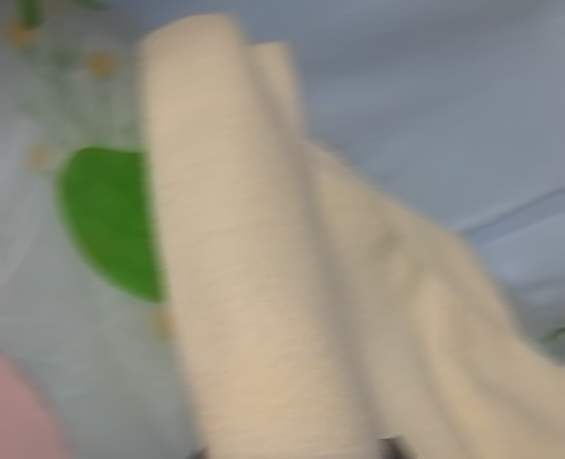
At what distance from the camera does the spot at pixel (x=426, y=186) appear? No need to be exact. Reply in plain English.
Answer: 411 mm.
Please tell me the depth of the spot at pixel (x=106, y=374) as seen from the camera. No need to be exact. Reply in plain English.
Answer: Its depth is about 145 mm.
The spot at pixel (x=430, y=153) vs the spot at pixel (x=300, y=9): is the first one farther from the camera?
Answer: yep
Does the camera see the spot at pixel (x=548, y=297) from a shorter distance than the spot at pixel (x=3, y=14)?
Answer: nope
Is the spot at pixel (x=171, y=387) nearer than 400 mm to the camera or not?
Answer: yep
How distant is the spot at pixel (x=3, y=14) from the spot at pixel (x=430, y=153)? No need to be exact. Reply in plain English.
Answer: Approximately 286 mm.
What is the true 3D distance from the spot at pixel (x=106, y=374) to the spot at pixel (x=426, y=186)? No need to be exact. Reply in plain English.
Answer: That's roughly 311 mm.
